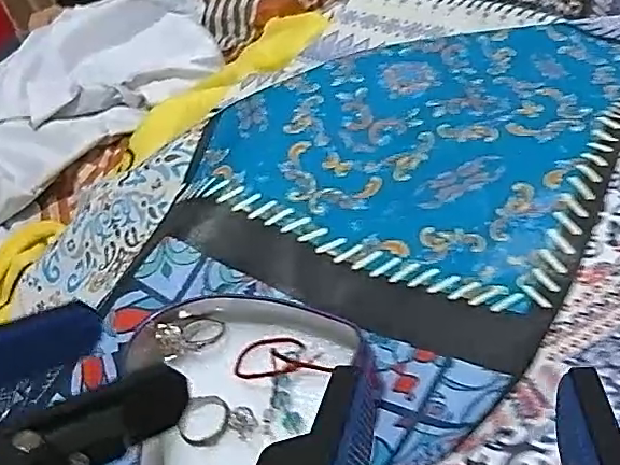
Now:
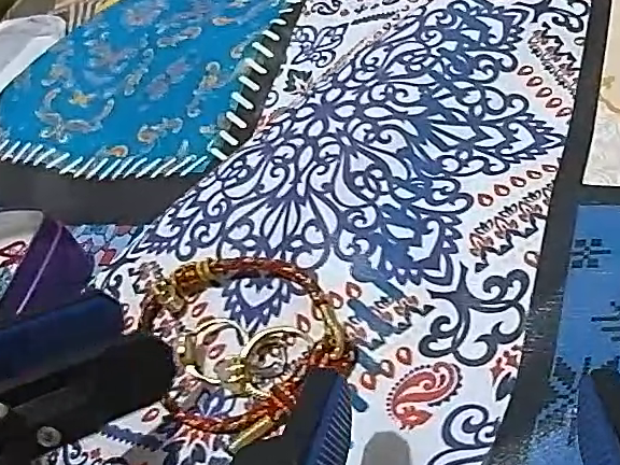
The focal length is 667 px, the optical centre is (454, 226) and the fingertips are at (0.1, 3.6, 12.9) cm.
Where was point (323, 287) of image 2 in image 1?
out of view
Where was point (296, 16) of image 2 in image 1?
[615, 160]
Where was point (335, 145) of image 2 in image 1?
out of view
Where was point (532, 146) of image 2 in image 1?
out of view
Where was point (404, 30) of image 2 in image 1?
out of view
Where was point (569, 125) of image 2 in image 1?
out of view
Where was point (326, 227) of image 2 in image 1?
out of view
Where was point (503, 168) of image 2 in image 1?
out of view
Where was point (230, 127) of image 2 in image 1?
[547, 268]
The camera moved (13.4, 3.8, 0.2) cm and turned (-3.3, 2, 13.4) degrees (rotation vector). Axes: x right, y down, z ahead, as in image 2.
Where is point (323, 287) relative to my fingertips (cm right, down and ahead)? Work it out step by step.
Same point in image 1: out of view, so can't triangulate
Depth ≈ 16.6 cm
Right of the camera = (x - centre x) · depth / focal length = (323 - 454) · 16.6 / 667 = -3.3 cm
Down from the camera = (y - centre y) · depth / focal length = (287 - 226) · 16.6 / 667 = 1.5 cm
From the fingertips = (right, down, depth) - fingertips = (-3.3, 1.5, 16.6) - (0.1, 3.6, 12.9) = (-3.4, -2.1, 3.7) cm
Between the fingers? no
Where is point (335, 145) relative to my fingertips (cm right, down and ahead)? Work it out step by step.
Same point in image 1: out of view, so can't triangulate
Depth ≈ 19.1 cm
Right of the camera = (x - centre x) · depth / focal length = (335 - 454) · 19.1 / 667 = -3.4 cm
Down from the camera = (y - centre y) · depth / focal length = (145 - 226) · 19.1 / 667 = -2.3 cm
From the fingertips = (right, down, depth) - fingertips = (-3.4, -2.3, 19.1) - (0.1, 3.6, 12.9) = (-3.5, -5.9, 6.2) cm
Between the fingers? no
